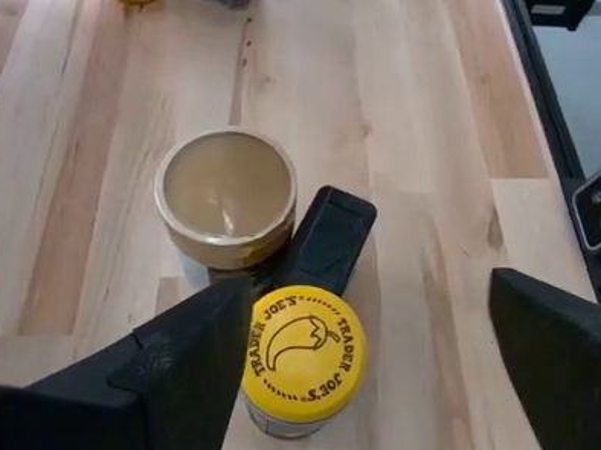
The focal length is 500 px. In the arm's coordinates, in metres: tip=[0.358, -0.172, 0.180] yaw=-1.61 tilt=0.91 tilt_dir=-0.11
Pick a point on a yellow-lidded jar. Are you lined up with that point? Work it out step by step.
Yellow-lidded jar: at (302, 357)
Where the gripper would land, going straight down: (334, 373)
Gap right in the picture ≈ -0.011 m
Gap up in the picture ≈ 0.006 m
Picture right, in the arm's axes = (cos(yaw), sin(yaw)) = (cos(-1.61), sin(-1.61)) = (-0.039, -0.999)
Picture up, in the arm's axes = (-sin(yaw), cos(yaw)) = (0.999, -0.039)
Move = gap right × picture right + gap up × picture up = -0.011 × (-0.039, -0.999) + 0.006 × (0.999, -0.039) = (0.006, 0.011) m
Target = tip + move = (0.358, -0.172) + (0.006, 0.011) = (0.364, -0.161) m
Distance to move = √(0.006² + 0.011²) = 0.013 m
Lined up (within 0.02 m)? 0.013 < 0.02, so yes
